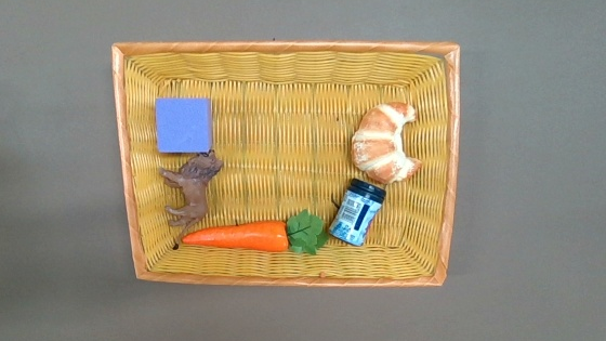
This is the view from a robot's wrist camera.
<question>With the yellow basket seen at <289, 102> in the right hand and the purple cube seen at <184, 118> in the left, each pinched across its width, which hand has the smaller gap between its fingers, right arm or left arm?
[1] right arm [2] left arm</question>
<answer>2</answer>
<question>Suppose you set the purple cube seen at <184, 118> and the yellow basket seen at <289, 102> one over the other. Which one could fully conceal the other beneath it, the purple cube seen at <184, 118> or the yellow basket seen at <289, 102>?
[1] the purple cube [2] the yellow basket</question>
<answer>2</answer>
<question>Passing an item from the spot of the croissant to the spot of the carrot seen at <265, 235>, which image direction does it move: right or left?
[1] left [2] right</question>
<answer>1</answer>
<question>After mirroring the image left-to-right, would the croissant sit to the right or left of the purple cube seen at <184, 118>?
[1] left [2] right</question>
<answer>1</answer>
